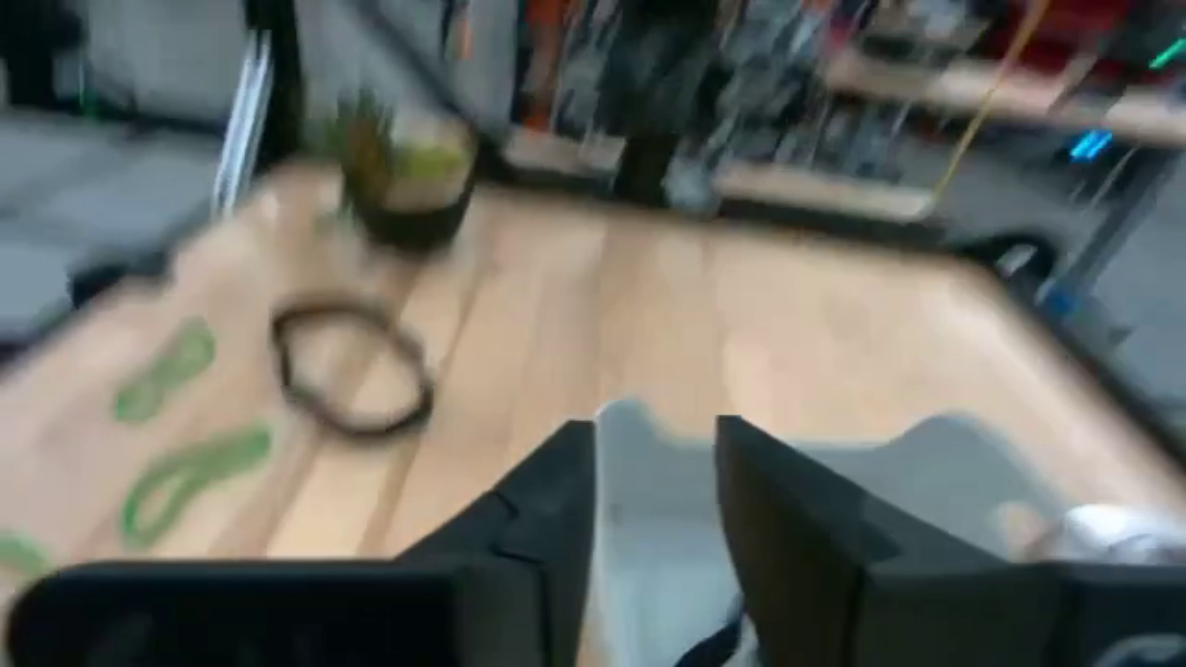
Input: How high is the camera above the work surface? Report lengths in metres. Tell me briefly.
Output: The camera is at 0.247 m.
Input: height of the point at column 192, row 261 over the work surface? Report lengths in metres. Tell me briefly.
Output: Its height is 0.000 m.
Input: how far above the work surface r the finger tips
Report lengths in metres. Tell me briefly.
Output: I'd estimate 0.171 m.
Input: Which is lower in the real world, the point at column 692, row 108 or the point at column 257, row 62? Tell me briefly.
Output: The point at column 257, row 62 is lower.
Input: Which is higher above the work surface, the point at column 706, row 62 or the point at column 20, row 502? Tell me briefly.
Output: The point at column 706, row 62 is higher.
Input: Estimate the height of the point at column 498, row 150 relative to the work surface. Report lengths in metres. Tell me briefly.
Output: It's 0.041 m up.
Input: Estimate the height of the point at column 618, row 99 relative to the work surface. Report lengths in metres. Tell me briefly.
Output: It's 0.150 m up.
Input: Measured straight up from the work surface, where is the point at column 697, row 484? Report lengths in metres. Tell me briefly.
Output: Its height is 0.035 m.
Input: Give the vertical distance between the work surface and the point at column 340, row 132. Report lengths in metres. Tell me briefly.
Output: It's 0.093 m up.
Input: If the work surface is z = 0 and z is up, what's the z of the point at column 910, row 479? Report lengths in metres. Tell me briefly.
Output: It's 0.062 m up.
